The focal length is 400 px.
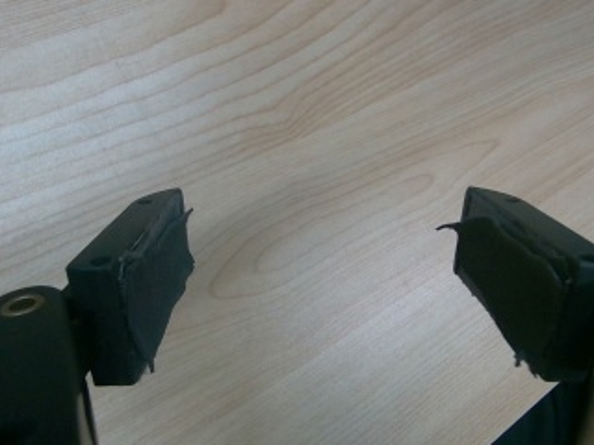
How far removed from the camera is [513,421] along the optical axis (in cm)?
19.9

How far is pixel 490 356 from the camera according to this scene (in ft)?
0.66

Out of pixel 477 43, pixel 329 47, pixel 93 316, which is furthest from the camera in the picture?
pixel 477 43

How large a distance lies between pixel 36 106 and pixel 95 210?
0.05 m

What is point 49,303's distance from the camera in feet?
0.23

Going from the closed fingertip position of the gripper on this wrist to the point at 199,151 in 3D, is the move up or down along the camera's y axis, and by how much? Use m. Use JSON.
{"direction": "up", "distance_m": 0.027}

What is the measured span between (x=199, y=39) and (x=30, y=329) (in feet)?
0.53

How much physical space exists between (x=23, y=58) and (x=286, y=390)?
0.18m

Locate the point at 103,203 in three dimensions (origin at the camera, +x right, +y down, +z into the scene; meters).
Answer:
(-0.080, -0.008, 0.166)

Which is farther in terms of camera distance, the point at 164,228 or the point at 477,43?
the point at 477,43

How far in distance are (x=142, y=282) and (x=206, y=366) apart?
3.86 inches

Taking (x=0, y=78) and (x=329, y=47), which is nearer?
(x=0, y=78)

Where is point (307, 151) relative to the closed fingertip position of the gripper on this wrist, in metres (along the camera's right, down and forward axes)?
(0.001, -0.030, 0.085)

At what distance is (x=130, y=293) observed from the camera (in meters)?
0.08

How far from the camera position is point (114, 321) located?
0.07 metres

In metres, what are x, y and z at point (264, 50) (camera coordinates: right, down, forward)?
(-0.016, -0.084, 0.196)

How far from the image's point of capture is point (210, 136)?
0.597 ft

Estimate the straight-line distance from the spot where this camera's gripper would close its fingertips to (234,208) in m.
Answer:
0.08

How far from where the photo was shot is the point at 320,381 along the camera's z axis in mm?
177

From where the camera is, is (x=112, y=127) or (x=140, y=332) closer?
(x=140, y=332)

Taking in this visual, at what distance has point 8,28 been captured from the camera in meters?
0.17

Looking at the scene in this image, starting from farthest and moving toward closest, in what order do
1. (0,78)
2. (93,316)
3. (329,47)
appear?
(329,47) > (0,78) > (93,316)

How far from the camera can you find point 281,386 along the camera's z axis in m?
0.17

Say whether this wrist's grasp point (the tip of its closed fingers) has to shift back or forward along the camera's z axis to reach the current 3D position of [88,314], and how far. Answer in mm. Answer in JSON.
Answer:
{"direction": "back", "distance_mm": 33}

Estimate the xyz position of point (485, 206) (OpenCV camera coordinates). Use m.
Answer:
(0.045, -0.004, 0.096)

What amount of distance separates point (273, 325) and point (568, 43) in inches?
9.93

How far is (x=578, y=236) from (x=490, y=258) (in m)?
0.02
